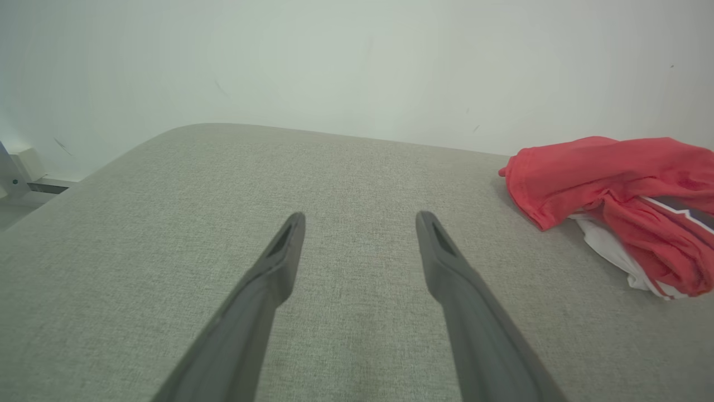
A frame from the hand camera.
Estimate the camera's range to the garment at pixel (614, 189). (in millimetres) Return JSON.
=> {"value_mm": 242}
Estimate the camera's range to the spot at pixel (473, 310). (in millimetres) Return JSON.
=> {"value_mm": 68}
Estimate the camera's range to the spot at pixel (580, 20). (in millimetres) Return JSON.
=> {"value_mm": 503}
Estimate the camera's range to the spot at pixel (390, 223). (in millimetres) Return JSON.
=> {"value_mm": 266}
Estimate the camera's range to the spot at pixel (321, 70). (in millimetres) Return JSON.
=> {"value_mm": 569}
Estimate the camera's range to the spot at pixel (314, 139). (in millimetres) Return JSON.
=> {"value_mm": 432}
